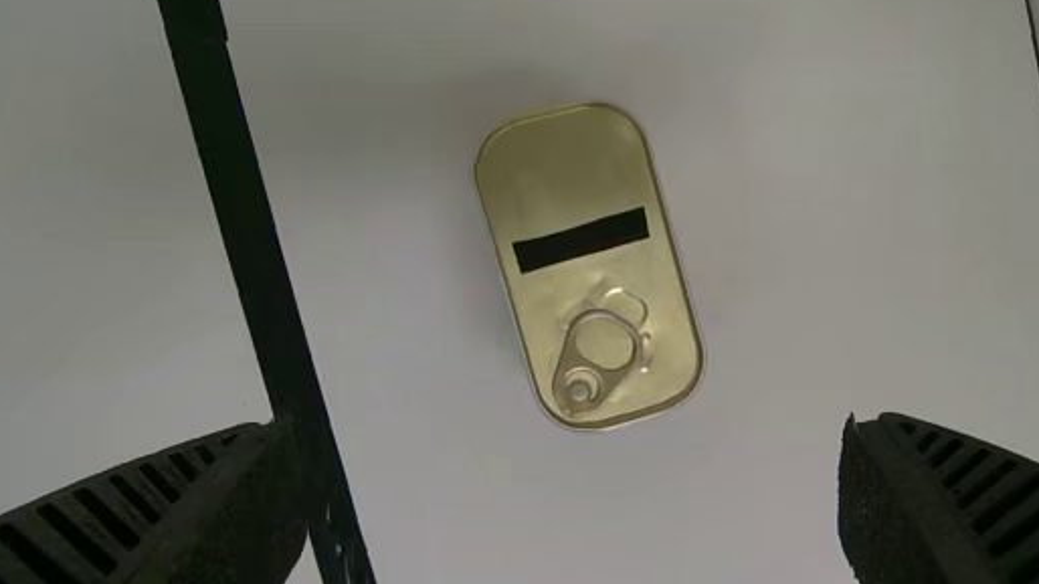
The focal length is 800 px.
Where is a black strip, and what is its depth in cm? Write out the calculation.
Pixel: (617, 229)
Edges: (517, 258), (646, 222)
Apparent size = √((646 − 517)² + (258 − 222)²) = 134 px
Actual size ≈ 4.2 cm
Distance = focal length × actual size ÷ apparent size = 800 × 4.2 ÷ 134 = 25.1 cm
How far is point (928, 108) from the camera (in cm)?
31.2
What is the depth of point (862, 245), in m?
0.311
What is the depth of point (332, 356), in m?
0.285
